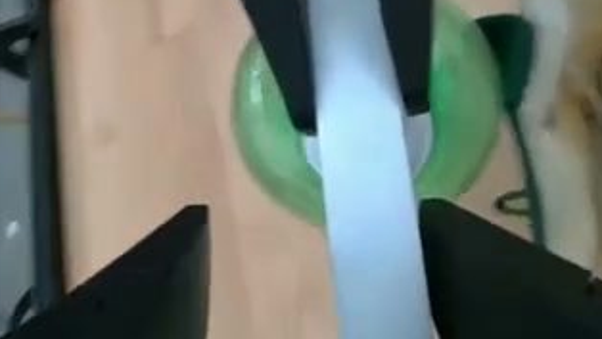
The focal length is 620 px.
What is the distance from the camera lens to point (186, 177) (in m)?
0.461

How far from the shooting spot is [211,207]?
443 millimetres

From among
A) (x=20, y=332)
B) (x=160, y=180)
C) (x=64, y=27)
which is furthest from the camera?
(x=64, y=27)

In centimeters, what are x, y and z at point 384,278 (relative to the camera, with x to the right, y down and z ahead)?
(1.2, 1.5, 9.1)

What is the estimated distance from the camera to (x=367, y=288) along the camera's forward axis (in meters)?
0.091

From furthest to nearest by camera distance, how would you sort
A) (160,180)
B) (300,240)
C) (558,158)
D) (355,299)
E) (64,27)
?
(64,27) → (160,180) → (300,240) → (558,158) → (355,299)

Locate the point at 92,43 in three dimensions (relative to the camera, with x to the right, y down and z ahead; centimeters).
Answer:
(-19.2, -11.7, 55.1)

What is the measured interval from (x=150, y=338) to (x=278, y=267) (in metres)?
0.341

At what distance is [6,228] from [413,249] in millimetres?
1924

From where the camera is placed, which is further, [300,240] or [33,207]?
[33,207]

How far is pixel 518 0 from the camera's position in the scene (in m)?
0.381

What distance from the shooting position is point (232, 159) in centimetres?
44.5

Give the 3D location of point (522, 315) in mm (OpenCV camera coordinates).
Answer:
(26, 17, 76)

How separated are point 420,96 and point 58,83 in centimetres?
52.5

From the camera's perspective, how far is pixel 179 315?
0.081 metres

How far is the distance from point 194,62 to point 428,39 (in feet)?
1.341

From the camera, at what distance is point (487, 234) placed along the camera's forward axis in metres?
0.093

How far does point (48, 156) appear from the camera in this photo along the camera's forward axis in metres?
0.523

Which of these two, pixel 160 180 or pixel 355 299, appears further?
pixel 160 180

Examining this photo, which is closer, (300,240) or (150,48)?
(300,240)

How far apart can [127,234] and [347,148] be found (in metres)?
0.404

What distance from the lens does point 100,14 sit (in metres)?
0.558

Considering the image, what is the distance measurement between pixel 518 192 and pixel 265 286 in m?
0.165
